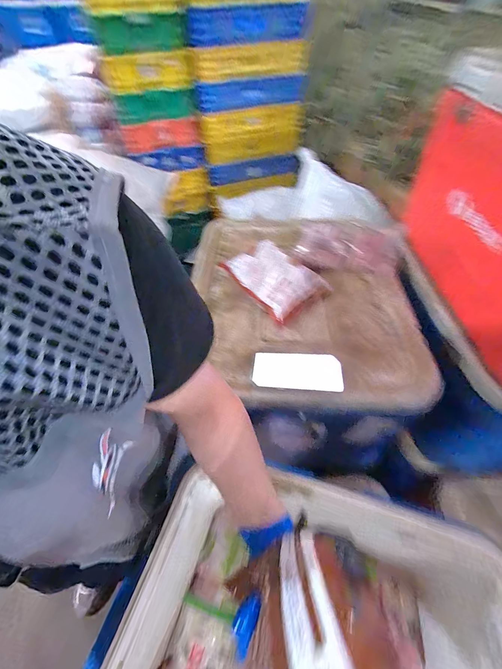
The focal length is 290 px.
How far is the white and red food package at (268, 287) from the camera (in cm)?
70.1
